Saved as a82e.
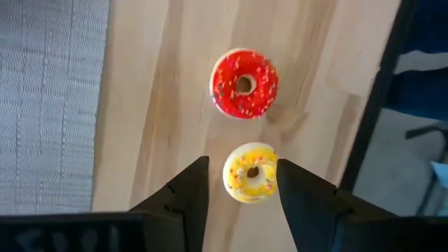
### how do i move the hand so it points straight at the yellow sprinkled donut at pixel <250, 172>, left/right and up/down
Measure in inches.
right by 0.4, down by 1.6

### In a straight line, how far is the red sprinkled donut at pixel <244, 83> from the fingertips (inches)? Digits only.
2.9

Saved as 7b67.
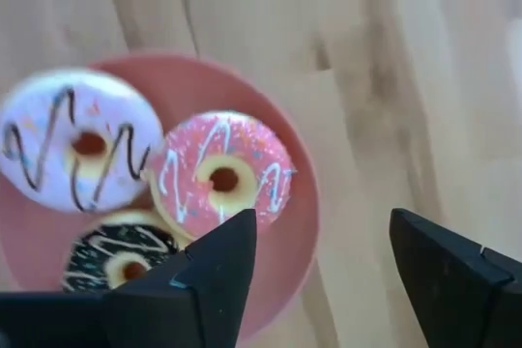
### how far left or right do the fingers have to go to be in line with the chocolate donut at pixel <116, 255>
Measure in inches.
left by 4.9

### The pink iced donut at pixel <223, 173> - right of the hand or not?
No.

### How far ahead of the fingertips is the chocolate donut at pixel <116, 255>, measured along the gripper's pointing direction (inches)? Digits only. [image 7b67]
2.6

